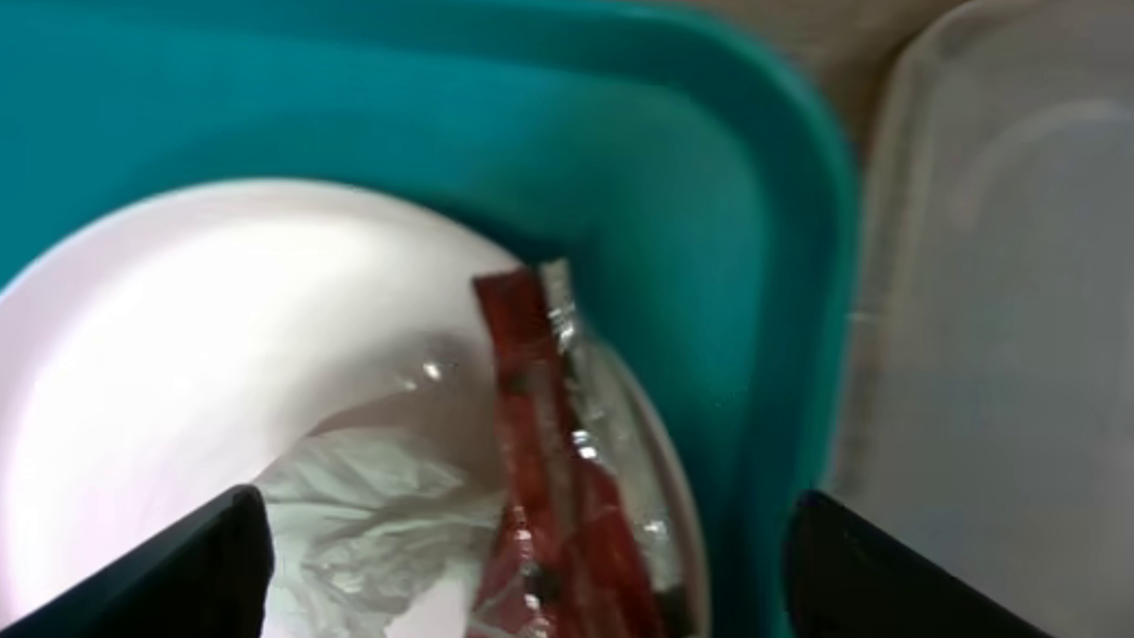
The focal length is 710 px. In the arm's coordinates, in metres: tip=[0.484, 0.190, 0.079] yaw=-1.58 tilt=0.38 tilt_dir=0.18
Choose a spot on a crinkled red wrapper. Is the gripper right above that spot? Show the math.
Crinkled red wrapper: pixel (556, 621)
Spot straight below the gripper: (542, 423)
Error right in the image ≈ 0.003 m
Error up in the image ≈ -0.039 m
Image right, in the arm's axes = (cos(yaw), sin(yaw)) = (cos(-1.58), sin(-1.58)) = (-0.009, -1.000)
Image up, in the arm's axes = (-sin(yaw), cos(yaw)) = (1.000, -0.009)
Move = error right × image right + error up × image up = 0.003 × (-0.009, -1.000) + (-0.039) × (1.000, -0.009) = (-0.039, -0.003) m
Target = tip + move = (0.484, 0.190) + (-0.039, -0.003) = (0.445, 0.187) m
Length of the move = √((-0.039)² + (-0.003)²) = 0.039 m
Lined up (within 0.02 m)? 0.039 ≥ 0.02, so no
